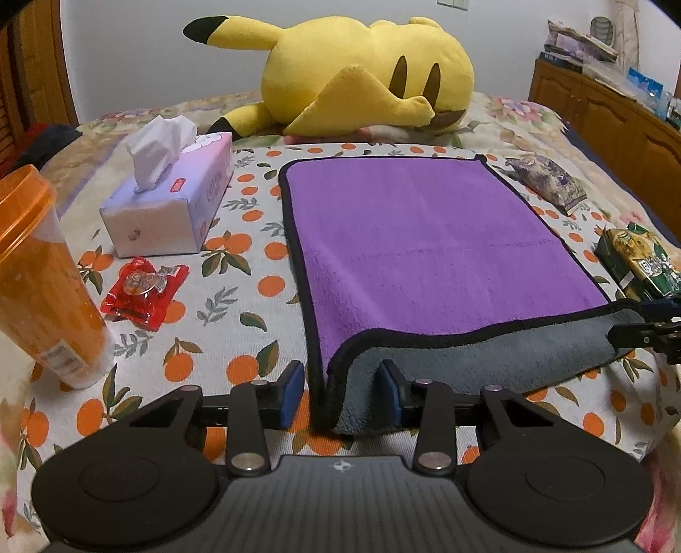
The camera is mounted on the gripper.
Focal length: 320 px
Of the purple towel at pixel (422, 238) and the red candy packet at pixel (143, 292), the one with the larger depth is the purple towel.
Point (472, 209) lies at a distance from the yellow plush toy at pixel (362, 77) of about 23 centimeters.
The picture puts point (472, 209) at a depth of 31 centimeters.
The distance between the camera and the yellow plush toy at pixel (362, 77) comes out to 35 centimeters.
